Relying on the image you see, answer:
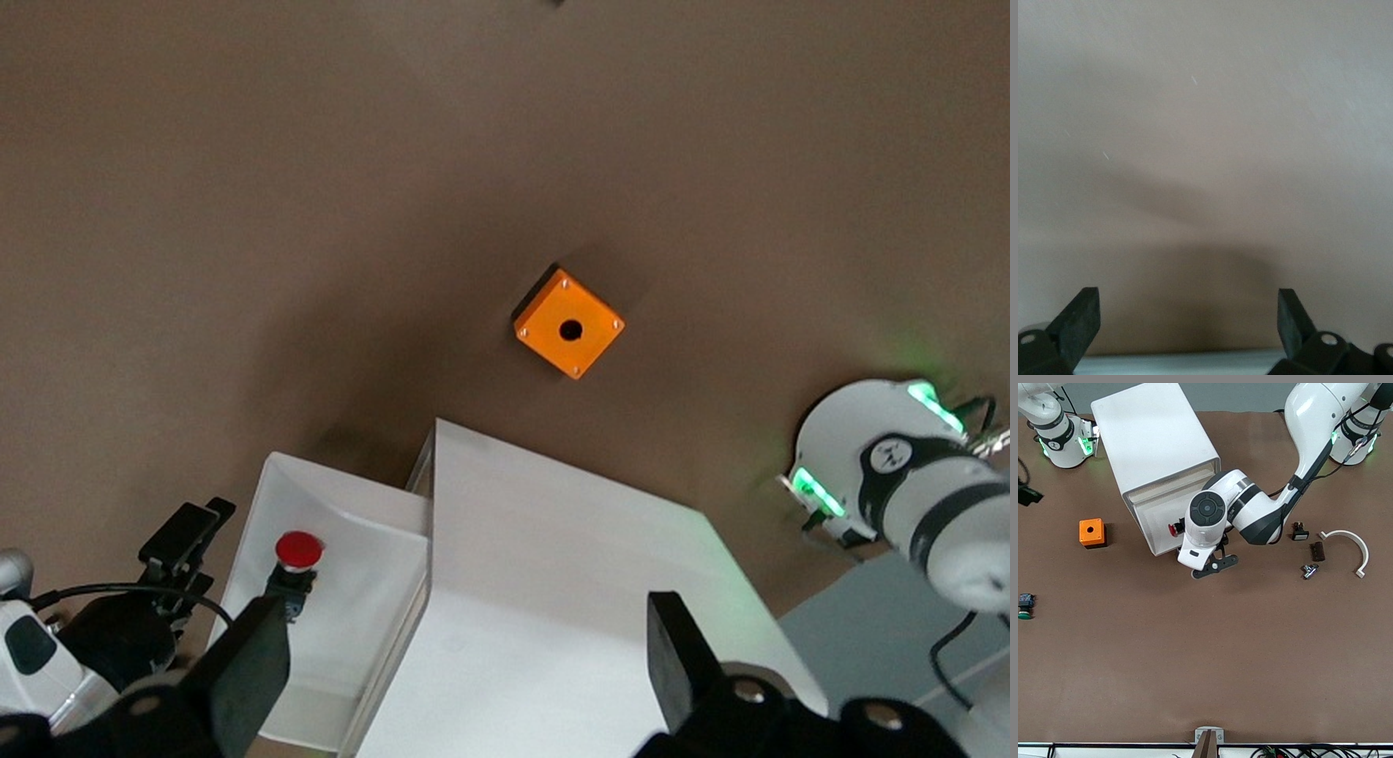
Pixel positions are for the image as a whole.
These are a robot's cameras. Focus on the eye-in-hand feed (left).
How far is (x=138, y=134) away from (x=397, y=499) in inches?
15.68

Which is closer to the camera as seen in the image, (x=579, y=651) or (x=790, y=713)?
(x=790, y=713)

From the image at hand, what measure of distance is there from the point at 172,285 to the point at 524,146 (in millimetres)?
371

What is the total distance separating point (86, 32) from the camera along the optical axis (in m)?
0.503

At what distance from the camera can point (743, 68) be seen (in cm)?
55.0

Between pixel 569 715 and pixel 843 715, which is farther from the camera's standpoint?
pixel 569 715

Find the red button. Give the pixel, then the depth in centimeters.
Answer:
[298, 550], 52.7 centimeters

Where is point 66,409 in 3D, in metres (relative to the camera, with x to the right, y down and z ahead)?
(-0.475, 0.030, 0.650)

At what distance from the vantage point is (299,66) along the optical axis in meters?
0.525

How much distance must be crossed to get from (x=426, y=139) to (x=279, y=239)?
0.566 ft

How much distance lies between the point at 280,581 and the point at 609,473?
0.385 metres

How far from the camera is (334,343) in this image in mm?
640

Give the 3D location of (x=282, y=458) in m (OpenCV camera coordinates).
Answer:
(-0.190, 0.065, 0.509)

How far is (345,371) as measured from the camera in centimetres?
65.3

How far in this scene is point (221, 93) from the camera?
0.529 metres

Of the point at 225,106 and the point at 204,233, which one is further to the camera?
the point at 204,233

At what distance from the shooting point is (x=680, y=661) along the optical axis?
0.384ft

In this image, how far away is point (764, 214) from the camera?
61.2 centimetres
